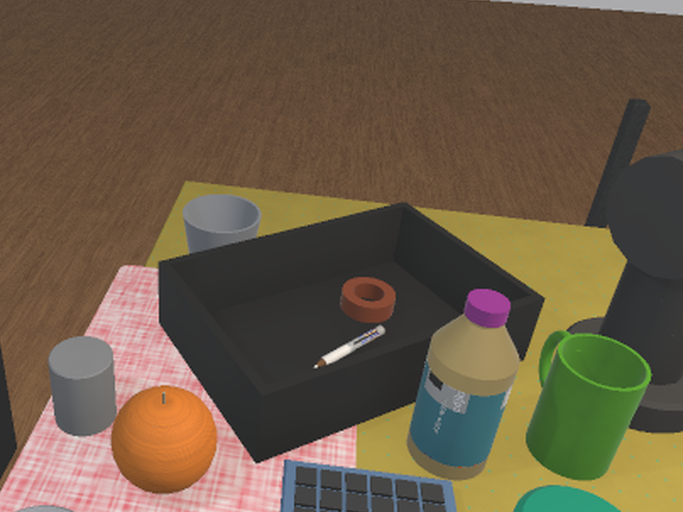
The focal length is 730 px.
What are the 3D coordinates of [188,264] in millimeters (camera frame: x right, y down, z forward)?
(-149, 8, 687)

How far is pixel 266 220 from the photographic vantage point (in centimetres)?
91.3

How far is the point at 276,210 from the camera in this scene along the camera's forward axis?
0.938m

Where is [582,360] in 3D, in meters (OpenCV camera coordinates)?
(0.193, 0.086, 0.641)

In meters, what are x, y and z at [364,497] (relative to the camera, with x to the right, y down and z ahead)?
(0.014, 0.180, 0.554)

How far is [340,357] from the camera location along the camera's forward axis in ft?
2.293

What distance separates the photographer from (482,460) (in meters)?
0.604

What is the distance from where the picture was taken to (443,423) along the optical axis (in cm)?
57.7

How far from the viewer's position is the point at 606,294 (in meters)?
0.867

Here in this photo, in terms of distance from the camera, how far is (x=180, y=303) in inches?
25.55

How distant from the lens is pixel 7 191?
2.093 metres

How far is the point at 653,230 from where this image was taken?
61.5 cm
